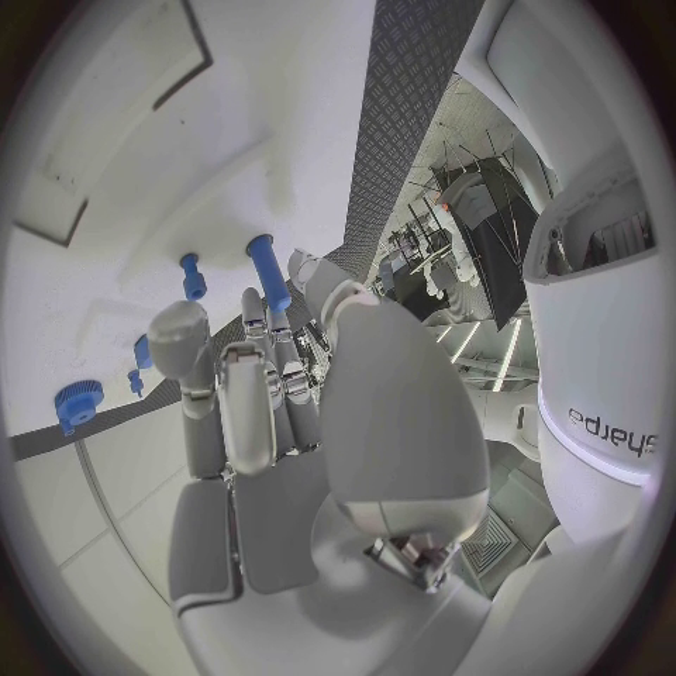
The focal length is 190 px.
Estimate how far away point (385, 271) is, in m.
1.853
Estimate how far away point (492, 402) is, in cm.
33.2
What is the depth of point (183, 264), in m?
0.090
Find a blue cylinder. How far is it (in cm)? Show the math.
Pixel: (275, 289)
Opposite edges: (257, 237), (279, 311)
Apparent size = √((279 − 257)² + (311 − 237)²) = 77 px
Physical size ≈ 4.7 cm
Distance from the camera = focal length × physical size / apparent size = 190 × 4.7 / 77 = 11.6 cm
